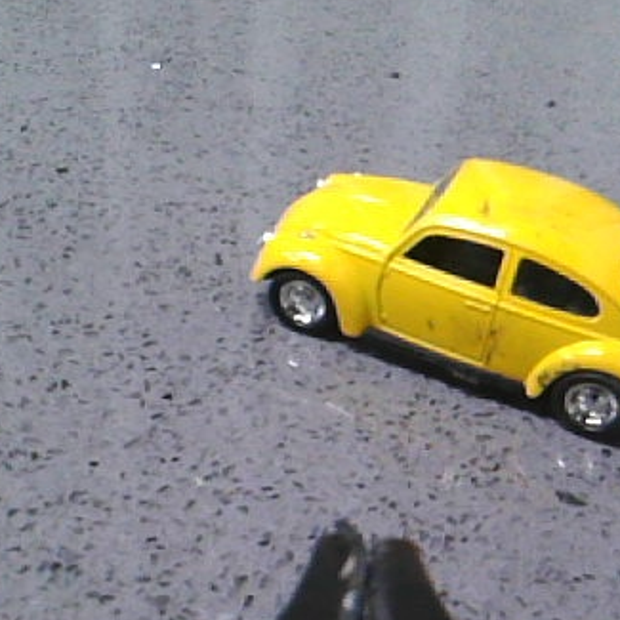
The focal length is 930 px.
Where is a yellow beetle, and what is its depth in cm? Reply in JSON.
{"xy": [506, 269], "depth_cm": 19.5}
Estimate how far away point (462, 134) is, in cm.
31.9
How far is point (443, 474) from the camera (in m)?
0.190
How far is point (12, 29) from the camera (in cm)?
33.2
